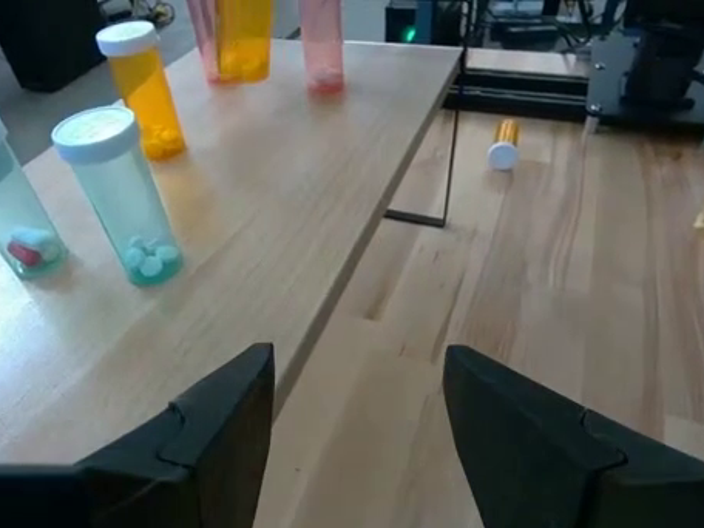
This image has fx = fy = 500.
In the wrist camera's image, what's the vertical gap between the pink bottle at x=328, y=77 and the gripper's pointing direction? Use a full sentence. The vertical component of the pink bottle at x=328, y=77's offset from the gripper axis, in the wrist image, is 68 mm up.
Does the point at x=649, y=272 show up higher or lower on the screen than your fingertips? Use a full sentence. The point at x=649, y=272 is higher in the photo.
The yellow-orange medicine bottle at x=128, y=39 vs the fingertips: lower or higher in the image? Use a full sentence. The yellow-orange medicine bottle at x=128, y=39 is higher in the image.
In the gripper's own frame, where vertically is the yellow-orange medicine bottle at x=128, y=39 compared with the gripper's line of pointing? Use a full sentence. According to the wrist camera, the yellow-orange medicine bottle at x=128, y=39 sits relative to the claw's center line at 81 mm up.
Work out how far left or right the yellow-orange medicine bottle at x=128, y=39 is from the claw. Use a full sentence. The off-center distance of the yellow-orange medicine bottle at x=128, y=39 from the gripper centerline is 97 mm to the left.
